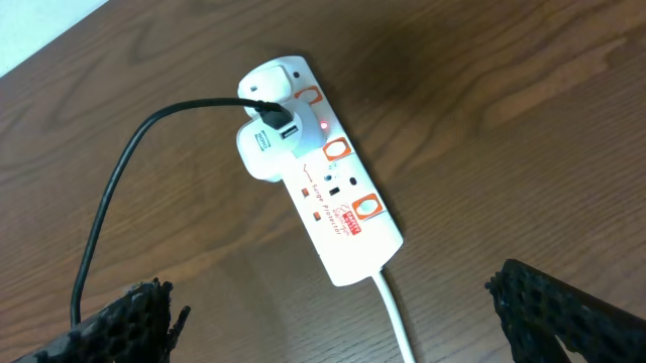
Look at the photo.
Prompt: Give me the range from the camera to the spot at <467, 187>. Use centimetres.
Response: 26.8 centimetres

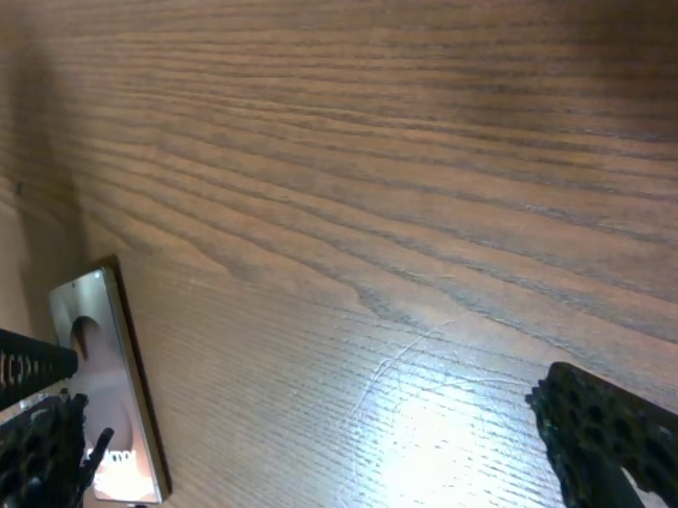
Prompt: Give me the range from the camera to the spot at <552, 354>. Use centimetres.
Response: 19.2 centimetres

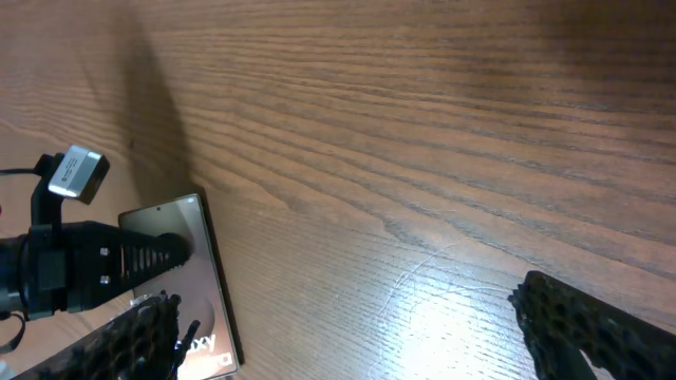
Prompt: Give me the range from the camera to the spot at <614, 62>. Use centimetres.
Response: 16.0 centimetres

